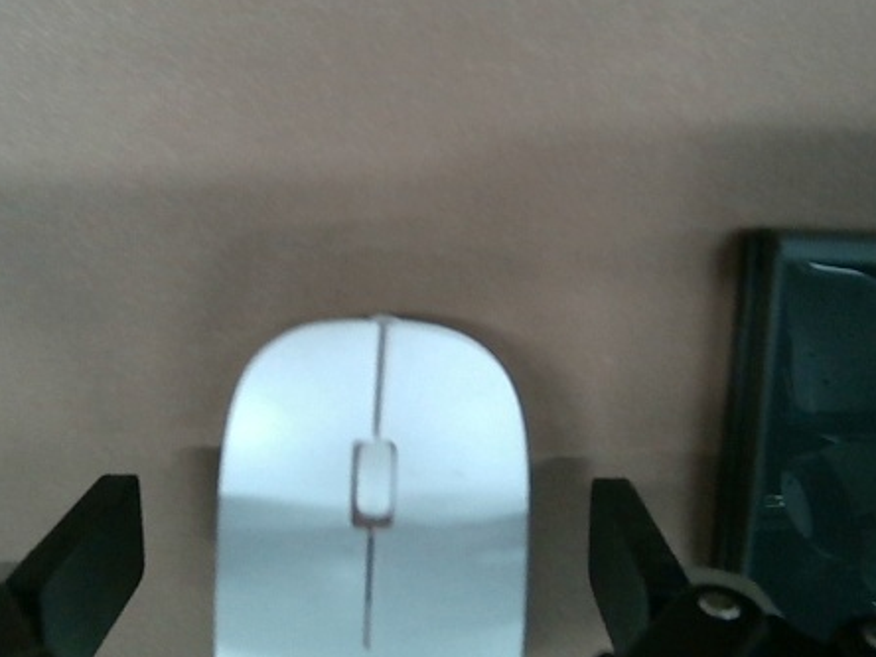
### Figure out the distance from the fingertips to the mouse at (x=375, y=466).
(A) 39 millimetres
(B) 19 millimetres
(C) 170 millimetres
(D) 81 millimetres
(A) 39 millimetres

